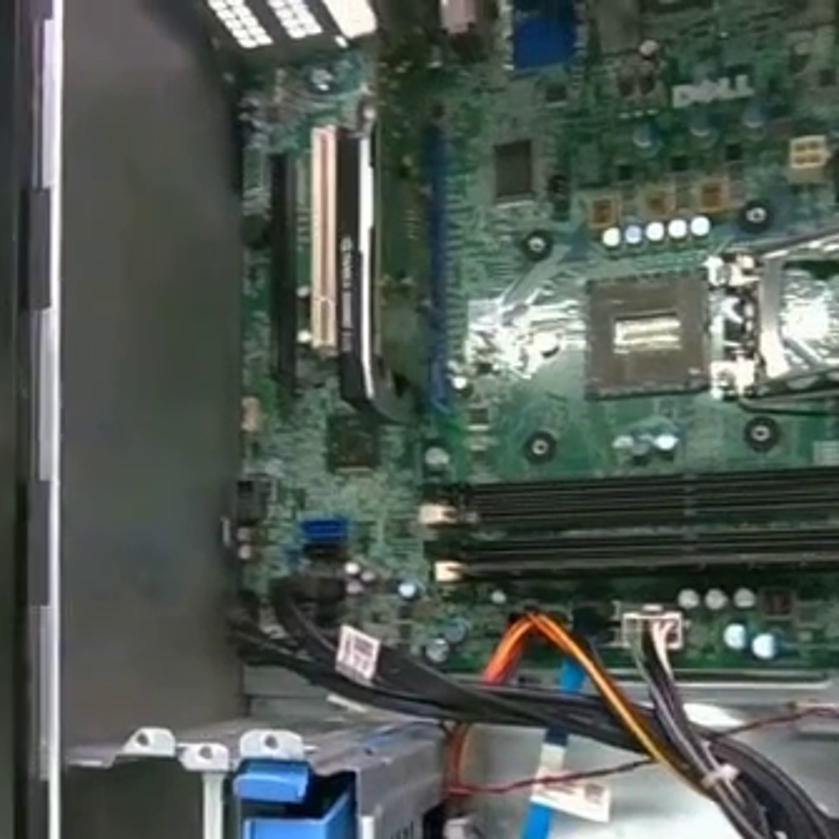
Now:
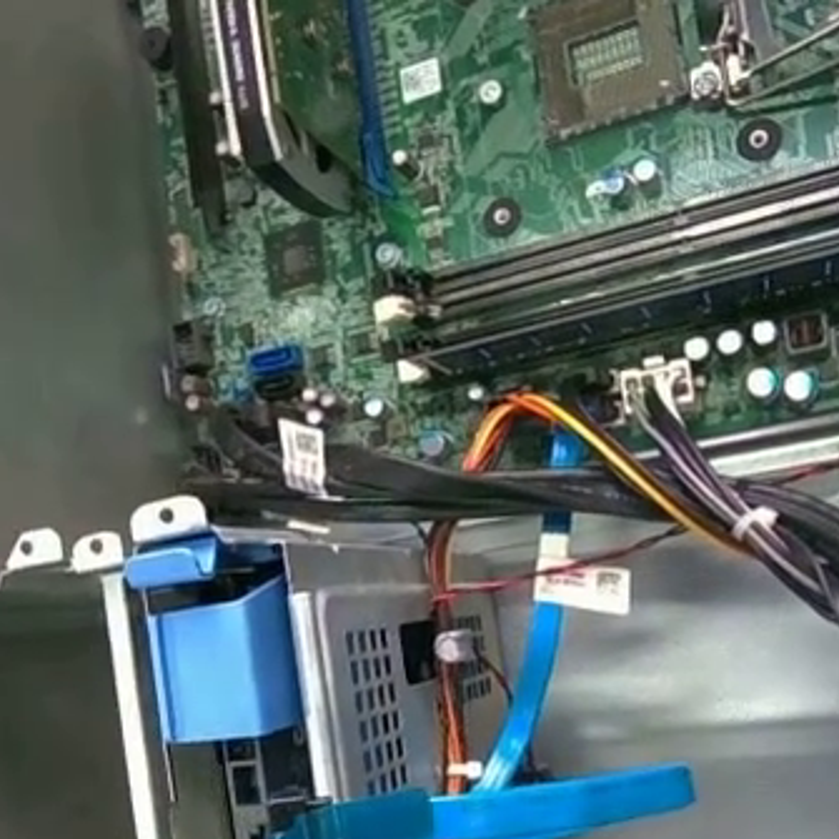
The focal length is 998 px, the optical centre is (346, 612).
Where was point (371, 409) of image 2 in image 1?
[405, 590]
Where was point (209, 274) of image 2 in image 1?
[273, 437]
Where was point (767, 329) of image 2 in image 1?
[747, 595]
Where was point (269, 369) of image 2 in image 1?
[318, 536]
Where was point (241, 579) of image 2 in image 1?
[318, 793]
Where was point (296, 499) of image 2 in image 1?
[341, 680]
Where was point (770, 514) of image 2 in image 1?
[732, 771]
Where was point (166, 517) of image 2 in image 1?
[270, 743]
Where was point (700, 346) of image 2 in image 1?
[690, 598]
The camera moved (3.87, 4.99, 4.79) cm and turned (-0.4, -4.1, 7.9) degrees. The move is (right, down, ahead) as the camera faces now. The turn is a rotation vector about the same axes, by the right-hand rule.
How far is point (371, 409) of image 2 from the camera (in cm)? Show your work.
In image 1: (405, 590)
Lens distortion: small
Corrected for the turn = (405, 590) rotated by (0.4, 4.1, -7.9) degrees = (473, 570)
Parallax in y = 570 − 409 = 161 px
Pixels from centre = 570 − 612 = -42 px
Depth = (focal length × move down − pixels from centre × move ahead) / parallax = (998 × 4.99 − (-42) × 4.79) / 161 = (4980.02 − (-201.18)) / 161 = 5181.2 / 161 = 32.2 cm
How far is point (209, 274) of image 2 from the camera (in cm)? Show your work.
In image 1: (273, 437)
Lens distortion: small
Corrected for the turn = (273, 437) rotated by (0.4, 4.1, -7.9) degrees = (321, 437)
Parallax in y = 437 − 274 = 163 px
Pixels from centre = 437 − 612 = -175 px
Depth = (focal length × move down − pixels from centre × move ahead) / parallax = (998 × 4.99 − (-175) × 4.79) / 163 = (4980.02 − (-838.25)) / 163 = 5818.27 / 163 = 35.7 cm
